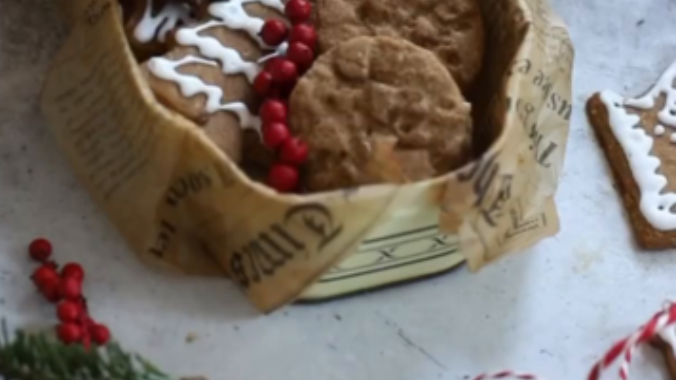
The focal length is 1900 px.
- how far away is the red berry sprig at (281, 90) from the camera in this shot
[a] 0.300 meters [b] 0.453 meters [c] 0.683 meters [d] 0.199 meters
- [c]
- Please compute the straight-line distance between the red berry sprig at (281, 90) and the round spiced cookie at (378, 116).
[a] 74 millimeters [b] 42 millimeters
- [b]
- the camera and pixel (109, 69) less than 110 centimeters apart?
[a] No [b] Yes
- [b]
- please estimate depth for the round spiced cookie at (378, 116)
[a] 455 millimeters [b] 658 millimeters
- [b]
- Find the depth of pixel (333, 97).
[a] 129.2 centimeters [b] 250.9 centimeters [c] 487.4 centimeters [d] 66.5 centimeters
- [d]
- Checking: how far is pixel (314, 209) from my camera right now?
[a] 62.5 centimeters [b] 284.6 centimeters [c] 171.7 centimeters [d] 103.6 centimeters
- [a]
